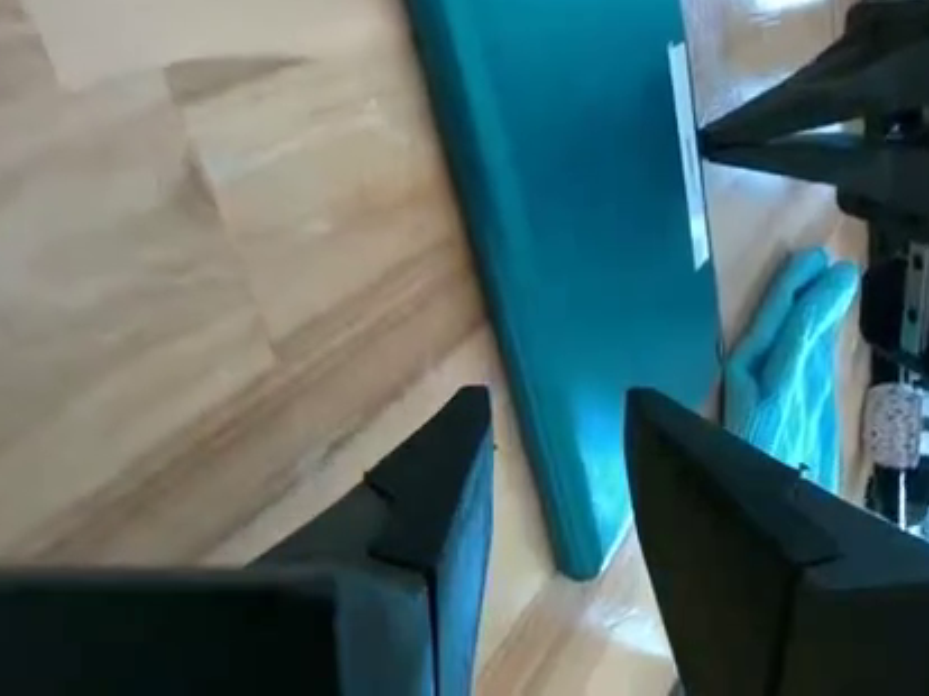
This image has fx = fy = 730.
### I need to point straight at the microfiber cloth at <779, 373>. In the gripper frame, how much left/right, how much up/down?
10.0 centimetres right, 7.0 centimetres down

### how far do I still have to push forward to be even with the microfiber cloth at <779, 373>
~16.2 centimetres

